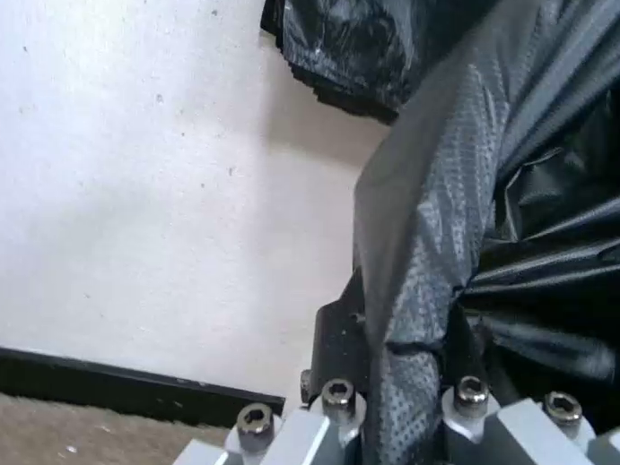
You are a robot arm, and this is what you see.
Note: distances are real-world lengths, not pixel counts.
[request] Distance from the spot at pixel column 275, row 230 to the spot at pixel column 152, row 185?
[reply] about 5.1 in
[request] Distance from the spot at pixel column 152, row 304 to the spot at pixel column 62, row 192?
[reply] about 5.0 in
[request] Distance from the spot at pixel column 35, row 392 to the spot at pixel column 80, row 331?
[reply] about 3.4 in
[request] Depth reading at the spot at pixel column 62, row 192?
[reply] about 17.7 in
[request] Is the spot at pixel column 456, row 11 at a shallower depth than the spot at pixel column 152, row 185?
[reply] yes
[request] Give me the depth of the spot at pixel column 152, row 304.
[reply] about 20.1 in
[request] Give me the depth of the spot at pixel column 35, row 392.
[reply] about 21.0 in
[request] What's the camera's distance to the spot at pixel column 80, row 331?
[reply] about 20.3 in
